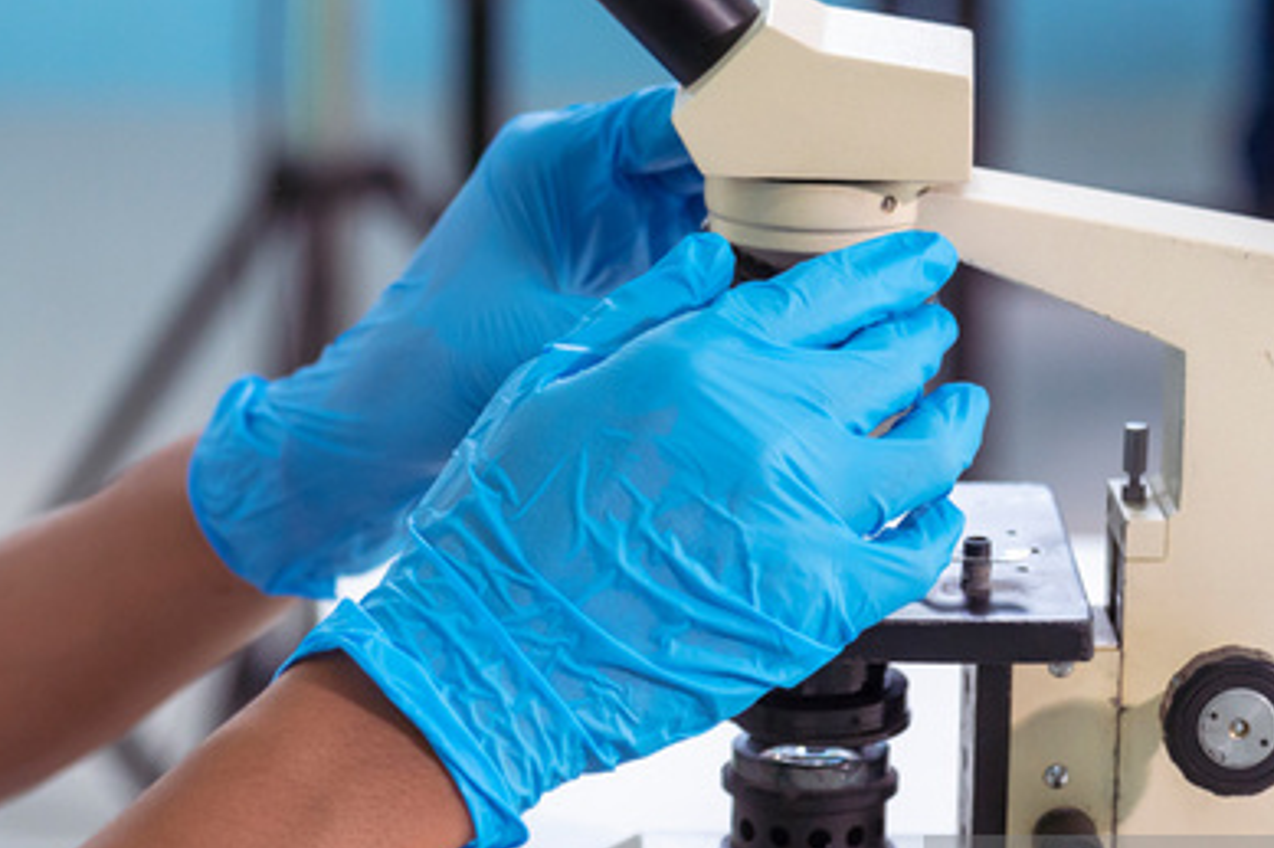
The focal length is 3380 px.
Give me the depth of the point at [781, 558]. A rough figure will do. It's roughly 0.81 meters from the lens.
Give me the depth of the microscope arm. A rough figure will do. It's roughly 0.84 meters from the lens.
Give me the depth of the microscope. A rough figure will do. It's roughly 0.82 meters from the lens.
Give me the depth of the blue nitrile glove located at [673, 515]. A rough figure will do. It's roughly 0.81 meters from the lens.
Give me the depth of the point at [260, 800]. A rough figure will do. It's roughly 0.79 meters from the lens.
